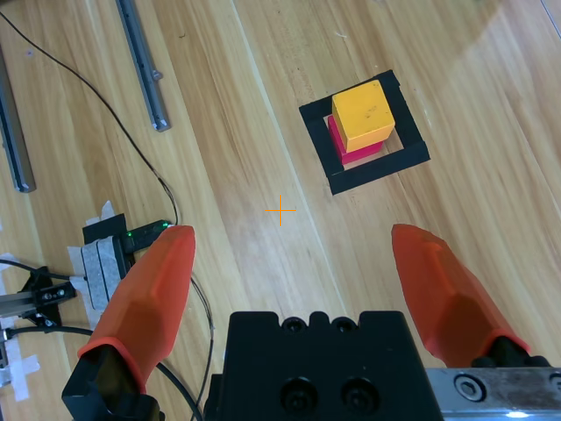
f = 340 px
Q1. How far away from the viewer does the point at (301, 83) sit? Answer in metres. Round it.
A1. 0.37

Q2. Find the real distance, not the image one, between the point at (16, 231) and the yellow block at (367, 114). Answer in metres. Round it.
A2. 0.43

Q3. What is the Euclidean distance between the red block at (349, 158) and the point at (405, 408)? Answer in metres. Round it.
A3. 0.29

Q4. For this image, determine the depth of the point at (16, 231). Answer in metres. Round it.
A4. 0.41

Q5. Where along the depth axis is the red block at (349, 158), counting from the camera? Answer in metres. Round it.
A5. 0.33

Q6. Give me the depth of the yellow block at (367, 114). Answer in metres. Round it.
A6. 0.27

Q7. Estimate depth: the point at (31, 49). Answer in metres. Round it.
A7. 0.43

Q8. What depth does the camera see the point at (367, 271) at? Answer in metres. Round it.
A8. 0.34

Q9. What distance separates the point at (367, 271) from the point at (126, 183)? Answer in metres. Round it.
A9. 0.28

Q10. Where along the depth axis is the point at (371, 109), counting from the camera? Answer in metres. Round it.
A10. 0.27

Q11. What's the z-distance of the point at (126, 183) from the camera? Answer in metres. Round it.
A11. 0.39

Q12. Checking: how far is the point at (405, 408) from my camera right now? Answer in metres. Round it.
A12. 0.06

